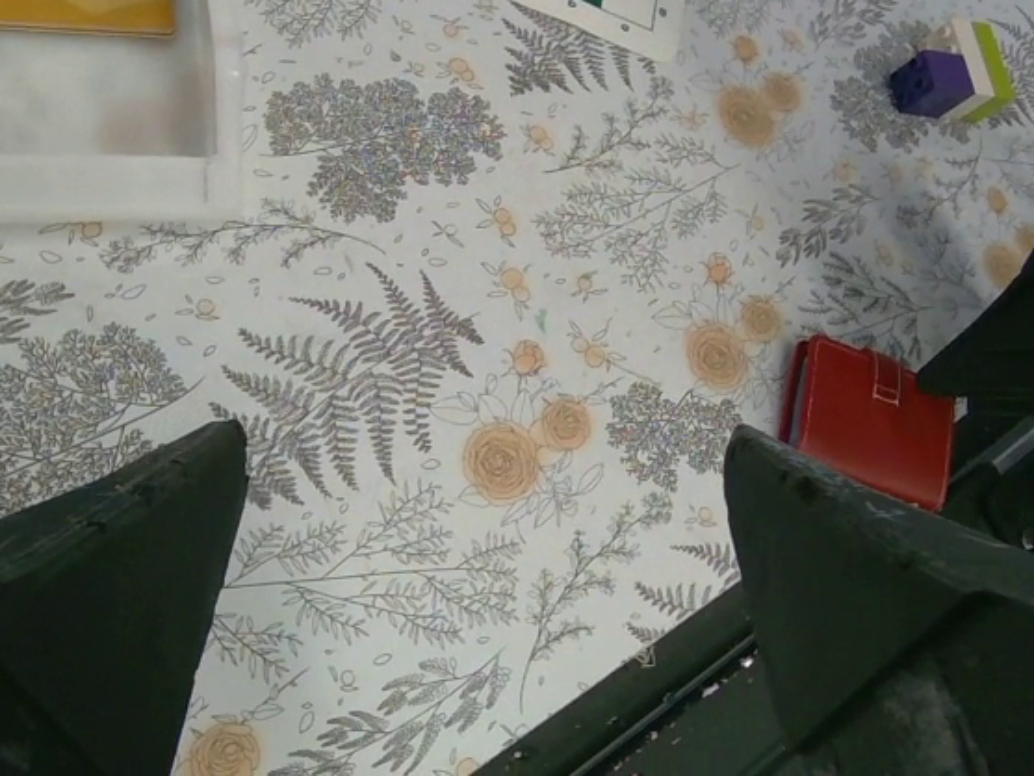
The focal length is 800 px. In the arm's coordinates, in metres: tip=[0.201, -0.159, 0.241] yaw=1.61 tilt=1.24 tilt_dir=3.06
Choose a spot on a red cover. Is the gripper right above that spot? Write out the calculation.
Red cover: at (865, 424)
Spot straight below the gripper: (319, 547)
Offset right in the picture: about 0.295 m
Offset up in the picture: about 0.073 m
Picture right, in the arm's axes = (cos(yaw), sin(yaw)) = (cos(1.61), sin(1.61)) = (-0.039, 0.999)
Picture up, in the arm's axes = (-sin(yaw), cos(yaw)) = (-0.999, -0.039)
Move = offset right * picture right + offset up * picture up = 0.295 * (-0.039, 0.999) + 0.073 * (-0.999, -0.039) = (-0.084, 0.292) m
Target = tip + move = (0.201, -0.159) + (-0.084, 0.292) = (0.117, 0.133) m
Length of the move = sqrt((-0.084)^2 + 0.292^2) = 0.304 m
Lined up (within 0.02 m)? 0.304 >= 0.02, so no
